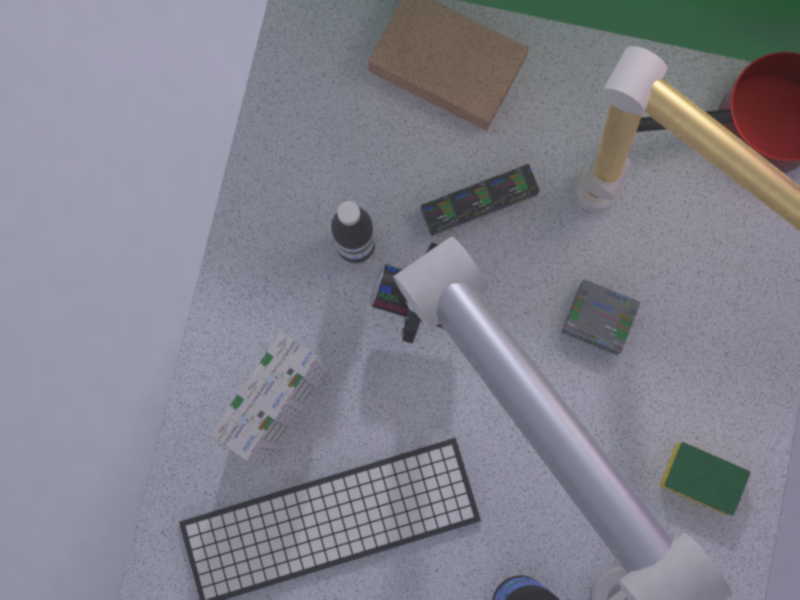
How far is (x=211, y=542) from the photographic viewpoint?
1.76m

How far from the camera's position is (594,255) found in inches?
72.22

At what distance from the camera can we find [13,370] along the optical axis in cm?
263.8

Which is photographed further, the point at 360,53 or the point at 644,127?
the point at 360,53

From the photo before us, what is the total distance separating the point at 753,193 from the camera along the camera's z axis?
4.604 ft

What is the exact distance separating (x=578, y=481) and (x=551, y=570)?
56.9 centimetres

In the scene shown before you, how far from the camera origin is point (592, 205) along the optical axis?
181.2 centimetres

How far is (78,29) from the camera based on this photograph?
2.75 metres

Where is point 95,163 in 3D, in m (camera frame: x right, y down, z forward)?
(-0.698, -0.313, 2.706)

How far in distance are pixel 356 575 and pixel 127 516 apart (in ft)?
3.23

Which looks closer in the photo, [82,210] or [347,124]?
[347,124]

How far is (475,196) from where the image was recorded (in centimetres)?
181.2

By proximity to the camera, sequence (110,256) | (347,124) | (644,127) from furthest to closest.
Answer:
(110,256), (347,124), (644,127)

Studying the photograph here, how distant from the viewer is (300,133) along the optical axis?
1866 millimetres

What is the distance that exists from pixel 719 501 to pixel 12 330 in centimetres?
163.8

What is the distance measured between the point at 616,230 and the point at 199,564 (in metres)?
0.81

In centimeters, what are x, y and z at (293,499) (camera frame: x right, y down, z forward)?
(-15.9, 29.8, 176.6)
